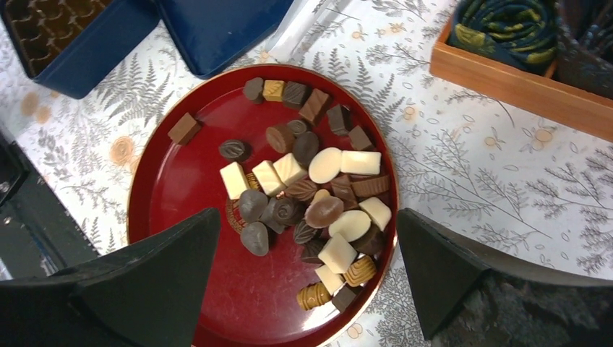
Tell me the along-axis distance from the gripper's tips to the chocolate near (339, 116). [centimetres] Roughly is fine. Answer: 16cm in the pointing direction.
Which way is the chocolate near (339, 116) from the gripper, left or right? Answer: Right, as far as I can tell.
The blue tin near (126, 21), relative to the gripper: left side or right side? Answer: The answer is left.
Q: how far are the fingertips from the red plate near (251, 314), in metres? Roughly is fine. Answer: Looks like 0.22m.
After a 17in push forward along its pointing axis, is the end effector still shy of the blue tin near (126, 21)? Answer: no
